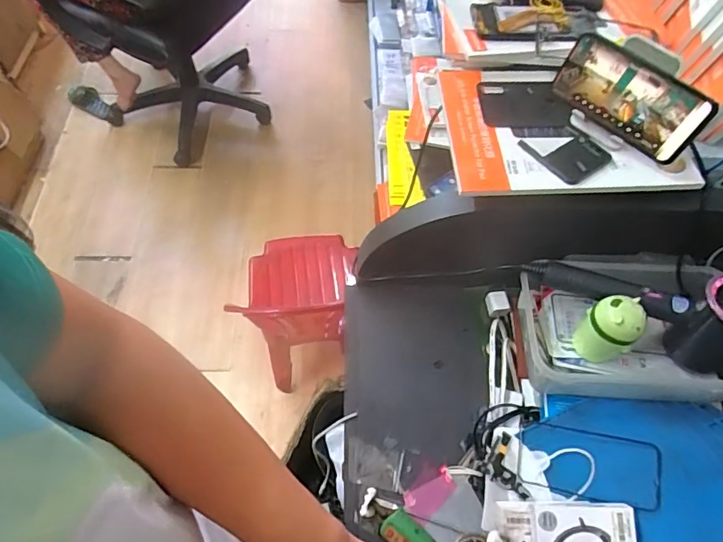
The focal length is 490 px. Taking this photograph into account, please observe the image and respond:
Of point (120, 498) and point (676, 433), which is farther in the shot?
point (676, 433)

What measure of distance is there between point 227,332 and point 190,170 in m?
0.695

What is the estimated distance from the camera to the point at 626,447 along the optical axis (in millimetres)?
562

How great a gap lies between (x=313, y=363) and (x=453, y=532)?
3.012 ft

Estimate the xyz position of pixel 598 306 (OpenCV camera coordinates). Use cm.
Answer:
(26.3, 4.0, 54.7)

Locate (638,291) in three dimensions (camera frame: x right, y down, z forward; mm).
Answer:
(313, 24, 561)

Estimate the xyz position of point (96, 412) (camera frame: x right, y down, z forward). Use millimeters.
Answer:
(-185, 98, 335)

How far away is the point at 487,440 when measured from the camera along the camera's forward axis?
2.006 feet

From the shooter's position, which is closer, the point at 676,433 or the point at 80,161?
the point at 676,433

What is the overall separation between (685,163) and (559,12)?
24.5 centimetres

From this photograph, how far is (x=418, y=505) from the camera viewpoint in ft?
1.937

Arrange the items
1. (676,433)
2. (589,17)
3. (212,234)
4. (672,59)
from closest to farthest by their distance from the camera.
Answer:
1. (672,59)
2. (676,433)
3. (589,17)
4. (212,234)

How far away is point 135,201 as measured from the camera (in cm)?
181.4

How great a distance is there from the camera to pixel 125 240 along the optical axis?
1.736 metres

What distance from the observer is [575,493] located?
562mm

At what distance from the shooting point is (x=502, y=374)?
65.9cm

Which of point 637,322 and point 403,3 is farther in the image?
point 403,3

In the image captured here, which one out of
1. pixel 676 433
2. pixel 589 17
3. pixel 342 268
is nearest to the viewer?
pixel 676 433

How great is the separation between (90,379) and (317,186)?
4.710 ft

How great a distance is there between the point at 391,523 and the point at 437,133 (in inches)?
31.79

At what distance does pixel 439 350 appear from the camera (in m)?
0.700

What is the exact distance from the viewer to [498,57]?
609 mm
